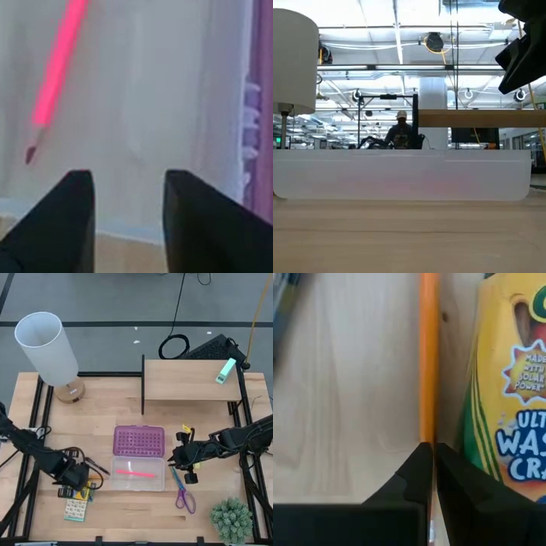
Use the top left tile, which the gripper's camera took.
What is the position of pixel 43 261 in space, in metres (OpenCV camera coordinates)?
(-0.011, 0.014, 0.071)

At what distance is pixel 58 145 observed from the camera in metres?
0.230

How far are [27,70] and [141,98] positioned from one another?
1.85 inches

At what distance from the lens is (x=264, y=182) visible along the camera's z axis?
9.23 inches

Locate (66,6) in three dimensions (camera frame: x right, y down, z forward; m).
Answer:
(-0.030, -0.055, 0.251)

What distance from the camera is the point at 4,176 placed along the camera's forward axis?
0.734 ft

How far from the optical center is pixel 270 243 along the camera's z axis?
0.258ft

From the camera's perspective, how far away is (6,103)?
234 millimetres

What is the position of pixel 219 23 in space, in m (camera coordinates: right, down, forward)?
(0.032, -0.046, 0.245)

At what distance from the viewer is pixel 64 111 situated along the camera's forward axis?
0.235 m

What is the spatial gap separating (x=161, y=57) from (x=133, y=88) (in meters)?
0.018

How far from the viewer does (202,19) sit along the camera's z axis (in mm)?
255

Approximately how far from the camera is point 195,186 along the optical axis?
0.328ft

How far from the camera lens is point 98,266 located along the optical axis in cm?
21.8

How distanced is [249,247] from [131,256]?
0.484 feet
